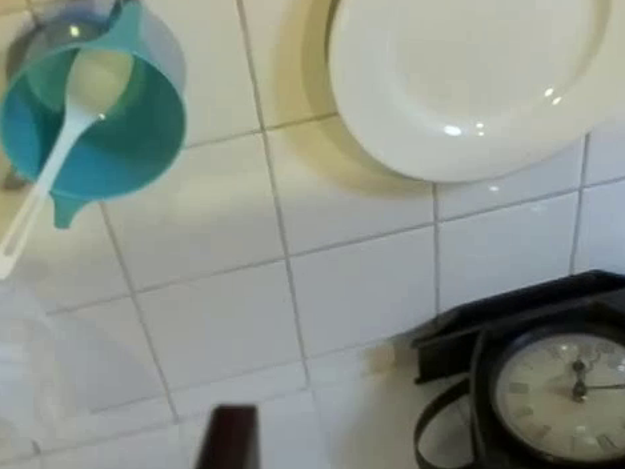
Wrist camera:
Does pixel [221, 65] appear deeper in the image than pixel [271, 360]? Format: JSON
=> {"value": false}
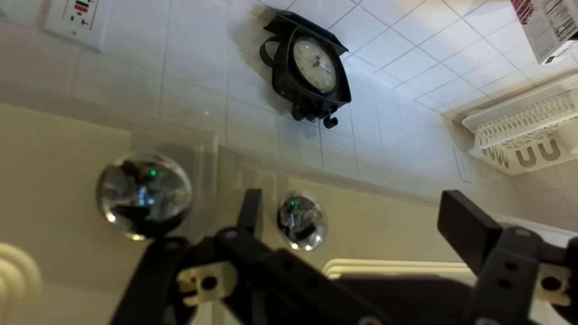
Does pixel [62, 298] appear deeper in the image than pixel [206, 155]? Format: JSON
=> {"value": false}
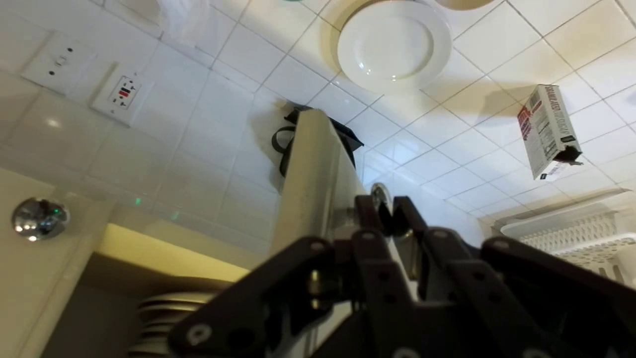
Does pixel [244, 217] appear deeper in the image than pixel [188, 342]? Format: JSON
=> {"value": true}
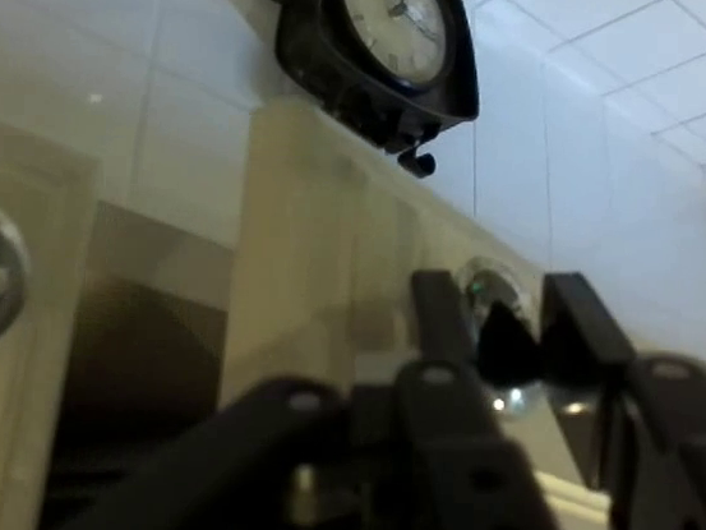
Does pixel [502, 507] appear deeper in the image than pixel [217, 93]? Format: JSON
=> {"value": false}
